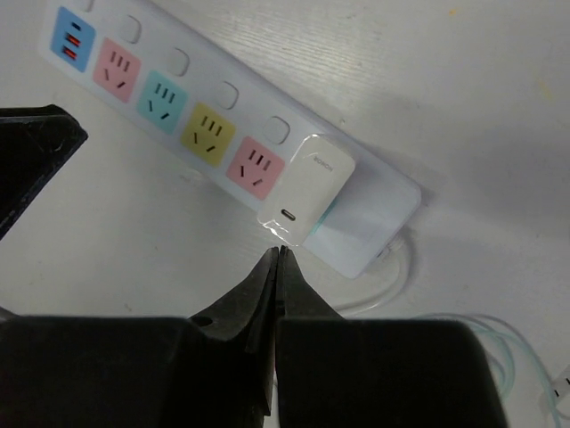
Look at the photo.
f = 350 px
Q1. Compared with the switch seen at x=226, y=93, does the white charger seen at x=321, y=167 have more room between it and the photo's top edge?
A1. Yes.

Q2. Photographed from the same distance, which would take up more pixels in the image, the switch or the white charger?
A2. The white charger.

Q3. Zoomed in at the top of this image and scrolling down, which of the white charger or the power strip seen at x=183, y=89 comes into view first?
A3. The power strip.

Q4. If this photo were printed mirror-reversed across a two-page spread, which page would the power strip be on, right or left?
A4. Right.

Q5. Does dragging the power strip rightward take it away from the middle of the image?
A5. No.

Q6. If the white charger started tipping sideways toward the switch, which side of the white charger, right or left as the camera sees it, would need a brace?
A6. Left.

